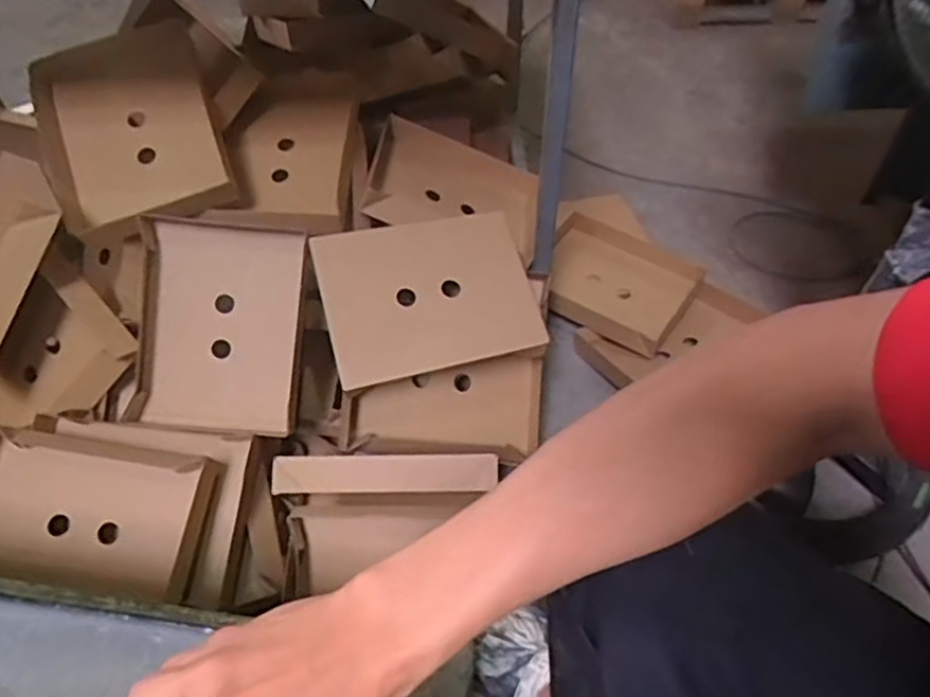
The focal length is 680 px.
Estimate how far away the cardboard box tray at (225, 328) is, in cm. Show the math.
Edge pixels: (229, 227), (206, 431)
Actual size ~ 31.8 cm
Size in the image = sqrt((229 - 206)**2 + (431 - 227)**2) = 205 px
Depth = focal length * actual size / size in the image = 680 * 31.8 / 205 = 105.5 cm
